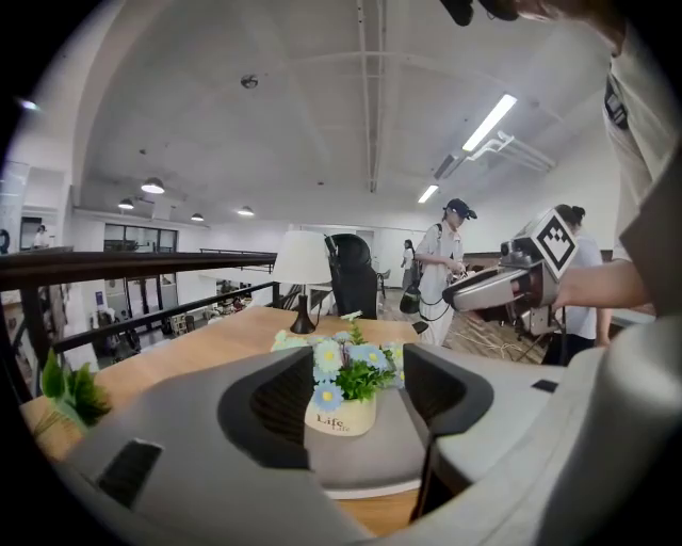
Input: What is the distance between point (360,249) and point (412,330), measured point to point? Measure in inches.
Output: 17.9 in
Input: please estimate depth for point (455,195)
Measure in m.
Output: 3.964 m
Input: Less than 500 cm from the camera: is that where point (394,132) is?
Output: yep
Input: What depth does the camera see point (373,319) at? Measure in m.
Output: 0.804 m
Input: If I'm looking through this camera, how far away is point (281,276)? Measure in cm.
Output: 48.1 cm
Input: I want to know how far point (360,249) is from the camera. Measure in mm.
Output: 811 mm
